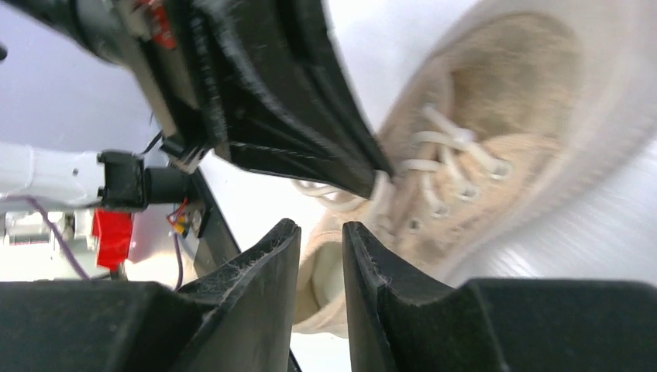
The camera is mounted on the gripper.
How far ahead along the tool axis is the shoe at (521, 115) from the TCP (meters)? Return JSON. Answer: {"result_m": 0.035}
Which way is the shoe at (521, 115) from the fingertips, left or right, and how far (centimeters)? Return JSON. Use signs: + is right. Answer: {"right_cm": 8.8}
